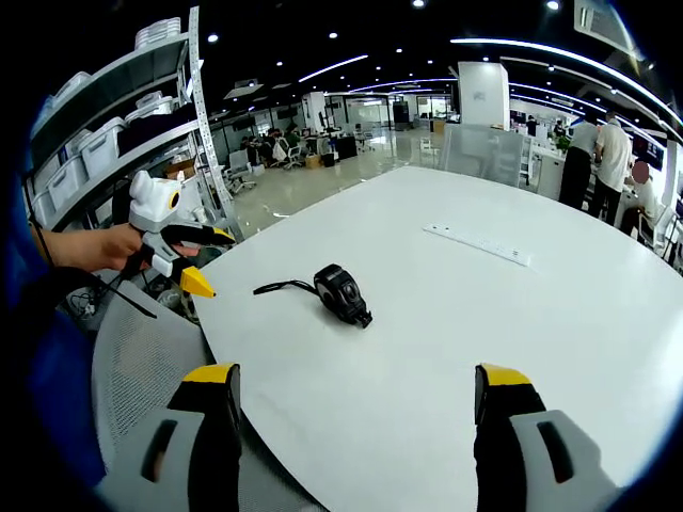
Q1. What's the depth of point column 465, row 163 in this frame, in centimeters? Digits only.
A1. 95.8

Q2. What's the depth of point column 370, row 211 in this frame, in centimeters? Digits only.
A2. 71.3

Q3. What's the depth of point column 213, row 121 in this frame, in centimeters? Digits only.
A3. 447.3

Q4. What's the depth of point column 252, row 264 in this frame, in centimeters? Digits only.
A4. 56.4

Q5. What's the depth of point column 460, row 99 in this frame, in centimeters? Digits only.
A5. 396.0

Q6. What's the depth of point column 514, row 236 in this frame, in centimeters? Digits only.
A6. 50.3

